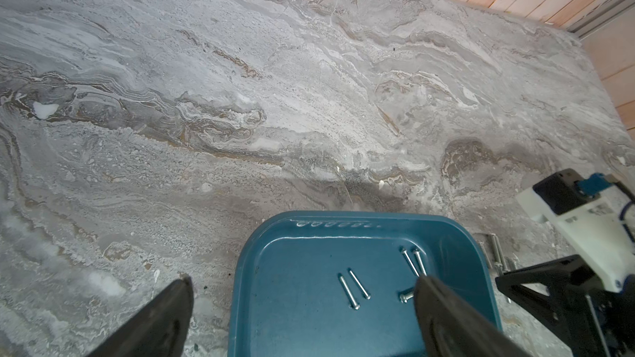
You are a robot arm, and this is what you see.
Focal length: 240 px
**Question:** For this image, determine the depth of the screw at pixel (355, 303).
[A] 0.412 m [B] 0.246 m [C] 0.146 m [D] 0.087 m
**Answer:** B

**Question:** L/R offset to the screw at pixel (355, 303) from the tips?
[A] left by 0.053 m [B] right by 0.053 m
**Answer:** B

**Question:** Find the gripper-frame vertical offset from the pointing axis to the screw at pixel (355, 303).
[A] down by 0.156 m [B] up by 0.156 m
**Answer:** A

